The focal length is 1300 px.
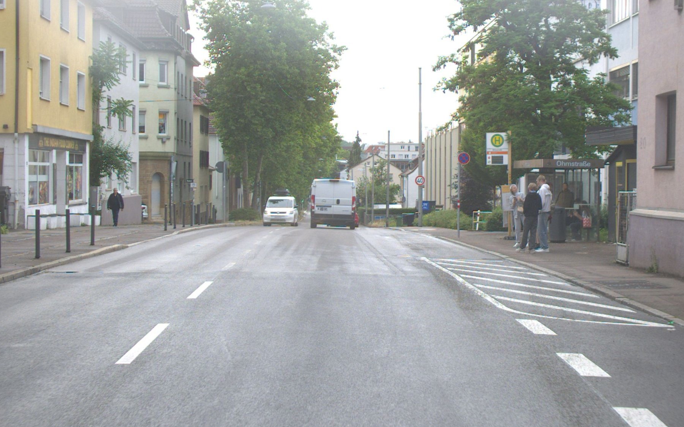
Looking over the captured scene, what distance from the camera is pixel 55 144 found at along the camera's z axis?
4608cm

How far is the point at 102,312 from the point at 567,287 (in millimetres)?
9348

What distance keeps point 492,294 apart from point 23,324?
7743 mm

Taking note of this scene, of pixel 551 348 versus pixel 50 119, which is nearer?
pixel 551 348

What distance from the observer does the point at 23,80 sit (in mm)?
42873

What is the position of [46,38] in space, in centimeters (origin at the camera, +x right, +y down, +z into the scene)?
(-995, -586, 4370)

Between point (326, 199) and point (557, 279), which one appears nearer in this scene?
point (557, 279)

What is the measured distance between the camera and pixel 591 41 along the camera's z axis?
147 ft

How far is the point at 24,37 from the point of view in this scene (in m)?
42.8

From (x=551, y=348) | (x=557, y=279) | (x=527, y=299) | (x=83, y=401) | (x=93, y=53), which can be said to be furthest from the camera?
(x=93, y=53)

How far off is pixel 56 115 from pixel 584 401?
37906 millimetres

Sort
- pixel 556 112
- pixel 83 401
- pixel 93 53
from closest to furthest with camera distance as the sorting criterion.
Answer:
pixel 83 401, pixel 556 112, pixel 93 53

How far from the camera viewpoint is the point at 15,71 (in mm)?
43002

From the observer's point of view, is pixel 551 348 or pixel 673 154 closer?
pixel 551 348

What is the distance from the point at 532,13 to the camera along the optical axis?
46.0 meters

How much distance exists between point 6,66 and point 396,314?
101ft

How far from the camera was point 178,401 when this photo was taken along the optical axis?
894 centimetres

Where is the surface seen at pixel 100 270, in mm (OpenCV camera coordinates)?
(-4221, 990, 22734)

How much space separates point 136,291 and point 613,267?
12438 millimetres

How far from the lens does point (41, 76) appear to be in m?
43.2

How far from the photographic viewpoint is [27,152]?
141 feet

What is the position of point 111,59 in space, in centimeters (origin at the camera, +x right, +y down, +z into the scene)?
(-966, -643, 5441)

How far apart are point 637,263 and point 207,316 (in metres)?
14.2
